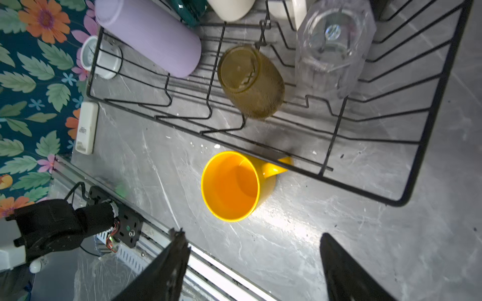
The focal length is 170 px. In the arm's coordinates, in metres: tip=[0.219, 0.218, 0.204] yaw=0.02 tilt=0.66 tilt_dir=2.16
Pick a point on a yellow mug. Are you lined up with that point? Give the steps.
Yellow mug: at (238, 179)
Where the gripper would land if lowered vertically: (297, 187)
Offset right in the image ~ -0.097 m
Offset up in the image ~ 0.010 m
Image right, in the arm's axes = (cos(yaw), sin(yaw)) = (cos(0.02), sin(0.02)) = (1.000, 0.020)
Image up, in the arm's axes = (-sin(yaw), cos(yaw)) = (-0.020, 1.000)
Move = offset right * image right + offset up * image up = -0.097 * (1.000, 0.020) + 0.010 * (-0.020, 1.000) = (-0.097, 0.008) m
New position = tip + move = (0.219, 0.218) + (-0.097, 0.008) = (0.122, 0.226) m
Distance to move = sqrt((-0.097)**2 + 0.008**2) = 0.097 m
Lined up (within 0.02 m)? 0.097 >= 0.02, so no
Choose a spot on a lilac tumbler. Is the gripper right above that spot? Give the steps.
Lilac tumbler: at (136, 20)
Where the gripper would land if lowered vertically: (297, 187)
Offset right in the image ~ -0.180 m
Offset up in the image ~ 0.213 m
Image right, in the arm's axes = (cos(yaw), sin(yaw)) = (cos(0.02), sin(0.02)) = (1.000, 0.020)
Image up, in the arm's axes = (-sin(yaw), cos(yaw)) = (-0.020, 1.000)
Move = offset right * image right + offset up * image up = -0.180 * (1.000, 0.020) + 0.213 * (-0.020, 1.000) = (-0.184, 0.209) m
New position = tip + move = (0.219, 0.218) + (-0.184, 0.209) = (0.035, 0.427) m
Distance to move = sqrt((-0.184)**2 + 0.209**2) = 0.278 m
Lined up (within 0.02 m)? 0.278 >= 0.02, so no
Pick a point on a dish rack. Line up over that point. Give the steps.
Dish rack: at (389, 111)
Where the gripper would land if lowered vertically: (297, 187)
Offset right in the image ~ 0.126 m
Offset up in the image ~ 0.104 m
Image right, in the arm's axes = (cos(yaw), sin(yaw)) = (cos(0.02), sin(0.02)) = (1.000, 0.020)
Image up, in the arm's axes = (-sin(yaw), cos(yaw)) = (-0.020, 1.000)
Move = offset right * image right + offset up * image up = 0.126 * (1.000, 0.020) + 0.104 * (-0.020, 1.000) = (0.124, 0.107) m
New position = tip + move = (0.219, 0.218) + (0.124, 0.107) = (0.343, 0.325) m
Distance to move = sqrt(0.124**2 + 0.107**2) = 0.164 m
Lined up before the move (within 0.02 m)? 0.164 >= 0.02, so no
